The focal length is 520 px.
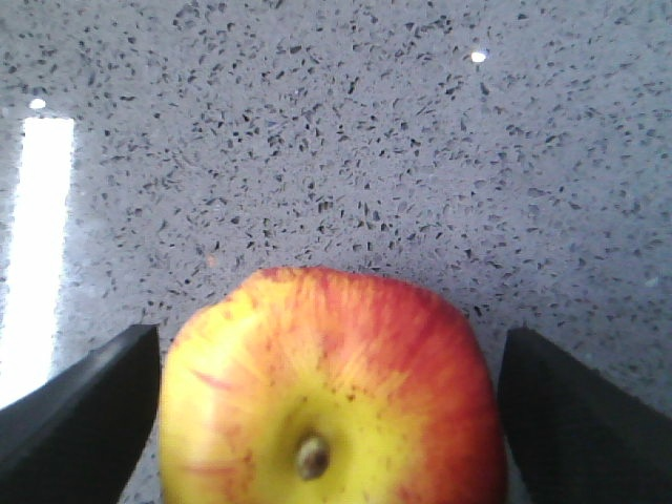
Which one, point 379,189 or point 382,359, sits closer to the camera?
point 382,359

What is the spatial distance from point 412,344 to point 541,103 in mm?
106

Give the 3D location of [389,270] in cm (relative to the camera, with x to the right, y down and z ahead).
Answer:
(1.7, 1.0, 15.5)

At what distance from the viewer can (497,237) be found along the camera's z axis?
0.16 m

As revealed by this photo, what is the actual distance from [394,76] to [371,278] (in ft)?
0.28

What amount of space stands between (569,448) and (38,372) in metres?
0.14

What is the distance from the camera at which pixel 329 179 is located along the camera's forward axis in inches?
6.23

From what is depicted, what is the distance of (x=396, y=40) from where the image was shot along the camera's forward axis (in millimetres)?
163

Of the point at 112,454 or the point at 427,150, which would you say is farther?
the point at 427,150

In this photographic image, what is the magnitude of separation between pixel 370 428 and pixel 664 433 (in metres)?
0.04

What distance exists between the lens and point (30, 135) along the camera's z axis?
0.520ft

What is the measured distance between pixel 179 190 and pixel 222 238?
2.0cm

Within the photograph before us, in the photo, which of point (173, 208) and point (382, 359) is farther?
point (173, 208)

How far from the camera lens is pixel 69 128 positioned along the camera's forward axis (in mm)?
159

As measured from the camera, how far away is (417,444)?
8.7 cm

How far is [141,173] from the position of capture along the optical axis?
15.8 centimetres

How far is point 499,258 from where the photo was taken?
0.16 meters

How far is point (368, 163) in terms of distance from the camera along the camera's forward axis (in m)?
0.16

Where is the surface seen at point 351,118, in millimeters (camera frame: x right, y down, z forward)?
(5, -36, 160)

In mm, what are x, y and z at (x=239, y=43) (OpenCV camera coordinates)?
(-29, -60, 163)

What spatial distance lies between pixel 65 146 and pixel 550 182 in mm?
148
